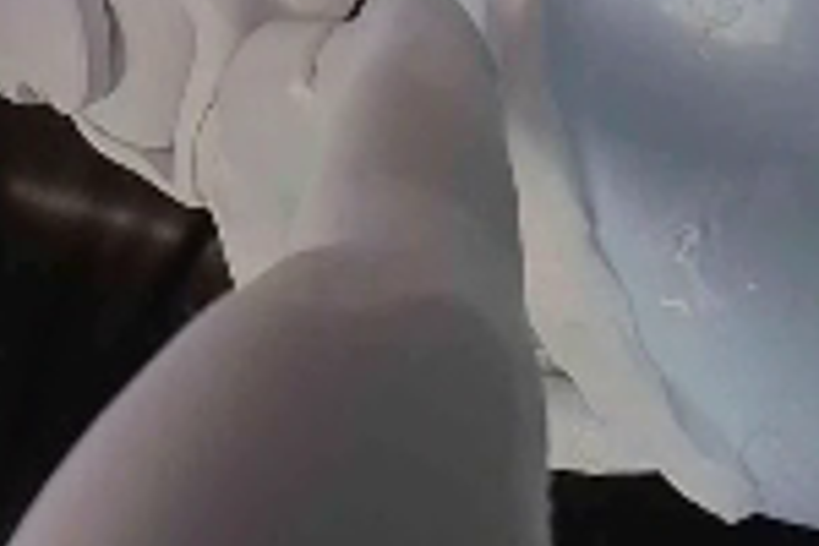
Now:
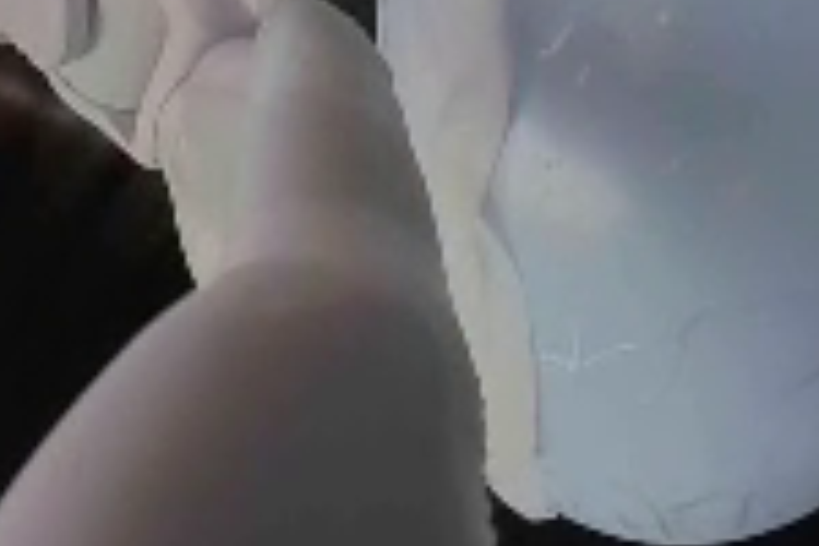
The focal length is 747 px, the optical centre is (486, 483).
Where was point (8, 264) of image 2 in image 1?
[82, 370]
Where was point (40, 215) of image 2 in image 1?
[110, 315]
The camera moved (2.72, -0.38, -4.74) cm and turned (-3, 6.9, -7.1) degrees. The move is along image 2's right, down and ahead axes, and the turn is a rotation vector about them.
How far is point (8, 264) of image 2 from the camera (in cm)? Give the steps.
In image 1: (82, 370)
Lens distortion: too large to triangulate
Estimated depth ≈ 113.6 cm
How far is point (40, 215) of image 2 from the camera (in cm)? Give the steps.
In image 1: (110, 315)
Lens distortion: too large to triangulate
Estimated depth ≈ 109.5 cm
